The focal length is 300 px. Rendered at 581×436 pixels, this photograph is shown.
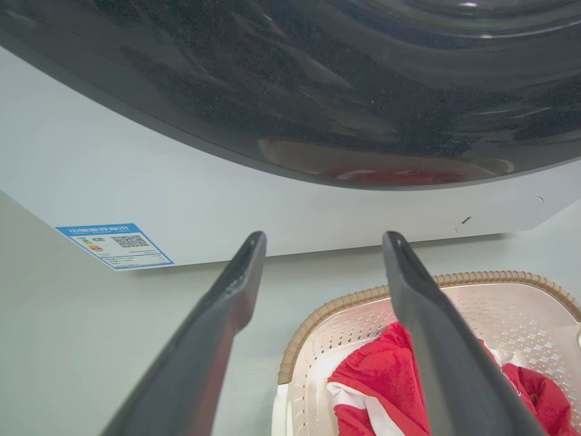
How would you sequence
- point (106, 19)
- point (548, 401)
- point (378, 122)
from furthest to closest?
point (548, 401) > point (378, 122) > point (106, 19)

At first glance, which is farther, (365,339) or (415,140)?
(365,339)

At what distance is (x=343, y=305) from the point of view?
0.248m

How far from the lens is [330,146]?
0.613 feet

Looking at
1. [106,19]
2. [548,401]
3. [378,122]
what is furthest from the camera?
[548,401]

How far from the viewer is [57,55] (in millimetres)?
137

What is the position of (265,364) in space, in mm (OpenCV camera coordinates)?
(-30, 180, 357)

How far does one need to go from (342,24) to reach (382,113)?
52 millimetres

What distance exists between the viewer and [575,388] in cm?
24.6

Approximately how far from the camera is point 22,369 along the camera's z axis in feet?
1.156

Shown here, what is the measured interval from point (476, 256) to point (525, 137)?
32.8 cm

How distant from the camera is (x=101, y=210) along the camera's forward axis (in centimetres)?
27.6

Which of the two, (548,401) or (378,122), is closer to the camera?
(378,122)

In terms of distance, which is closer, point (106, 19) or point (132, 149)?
point (106, 19)

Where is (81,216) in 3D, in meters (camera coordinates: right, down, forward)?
(-0.186, -0.001, 0.281)

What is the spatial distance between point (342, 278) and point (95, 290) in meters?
0.329

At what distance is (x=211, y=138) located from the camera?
0.587 feet

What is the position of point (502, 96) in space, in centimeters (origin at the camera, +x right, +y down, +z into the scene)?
(12.6, -7.3, 16.4)

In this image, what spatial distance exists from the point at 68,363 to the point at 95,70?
0.364m

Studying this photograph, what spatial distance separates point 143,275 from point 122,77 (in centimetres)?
32.8

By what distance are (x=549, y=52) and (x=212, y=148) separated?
202 millimetres

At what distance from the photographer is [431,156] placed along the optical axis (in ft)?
0.633

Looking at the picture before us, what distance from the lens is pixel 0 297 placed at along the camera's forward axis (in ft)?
1.298
